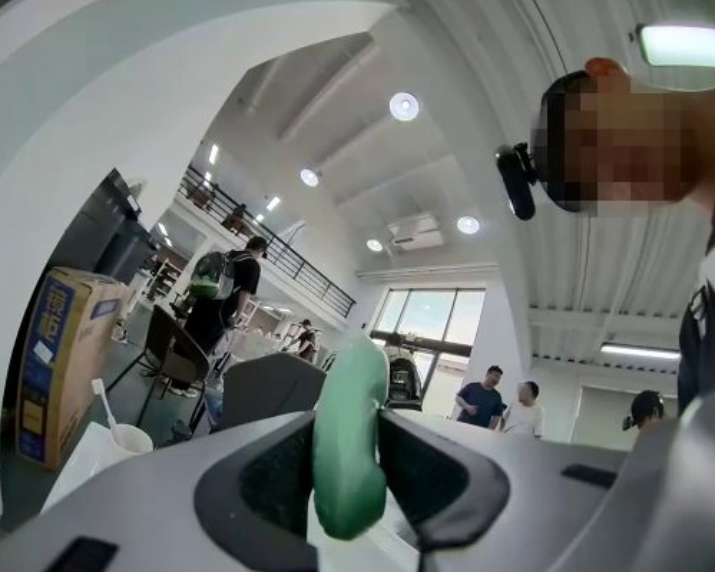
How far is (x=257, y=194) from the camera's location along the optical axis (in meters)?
5.571

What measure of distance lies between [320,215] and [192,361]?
6072 mm

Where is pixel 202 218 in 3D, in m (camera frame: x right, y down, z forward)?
(-3.760, -1.747, 4.534)

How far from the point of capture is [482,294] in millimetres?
5282

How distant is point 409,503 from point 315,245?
23.220ft

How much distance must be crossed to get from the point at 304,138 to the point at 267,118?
3.674 feet

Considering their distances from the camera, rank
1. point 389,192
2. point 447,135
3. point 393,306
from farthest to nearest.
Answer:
point 393,306 > point 389,192 > point 447,135

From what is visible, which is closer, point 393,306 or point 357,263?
point 393,306

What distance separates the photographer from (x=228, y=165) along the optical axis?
486.4 cm

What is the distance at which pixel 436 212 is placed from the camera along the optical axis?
551.6 cm

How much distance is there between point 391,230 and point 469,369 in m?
4.183

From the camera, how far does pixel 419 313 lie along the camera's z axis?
6236mm

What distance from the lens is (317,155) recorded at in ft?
18.623

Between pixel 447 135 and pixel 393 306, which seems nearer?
pixel 447 135

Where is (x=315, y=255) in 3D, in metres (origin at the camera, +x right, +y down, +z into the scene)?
(-1.320, -0.978, 6.850)

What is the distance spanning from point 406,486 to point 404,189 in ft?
19.874

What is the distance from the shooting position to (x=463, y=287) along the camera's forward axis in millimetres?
5686

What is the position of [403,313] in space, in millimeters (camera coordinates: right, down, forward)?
(1418, 826, 6589)

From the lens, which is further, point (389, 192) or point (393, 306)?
point (393, 306)

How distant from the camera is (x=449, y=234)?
5.850 m

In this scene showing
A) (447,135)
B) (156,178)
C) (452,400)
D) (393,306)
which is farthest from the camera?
(393,306)

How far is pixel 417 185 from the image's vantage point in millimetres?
5162

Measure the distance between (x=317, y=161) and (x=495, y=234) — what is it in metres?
5.654
